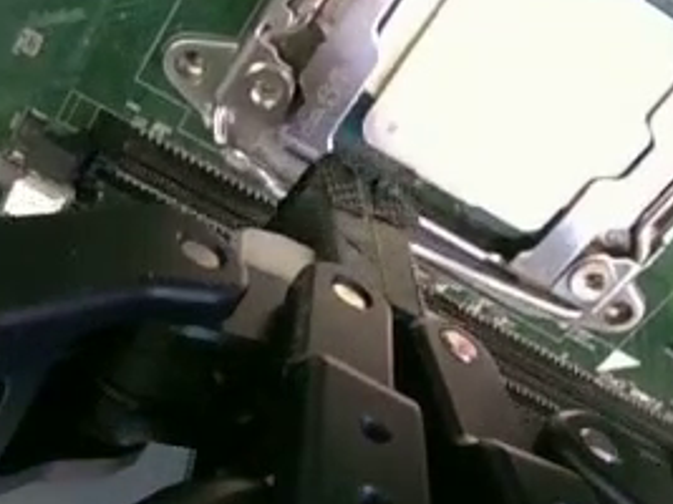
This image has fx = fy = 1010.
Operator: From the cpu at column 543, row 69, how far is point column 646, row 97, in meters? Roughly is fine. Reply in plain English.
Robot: Best guess: 0.02 m.
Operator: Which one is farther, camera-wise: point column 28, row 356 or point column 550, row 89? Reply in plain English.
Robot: Point column 550, row 89 is the more distant one.
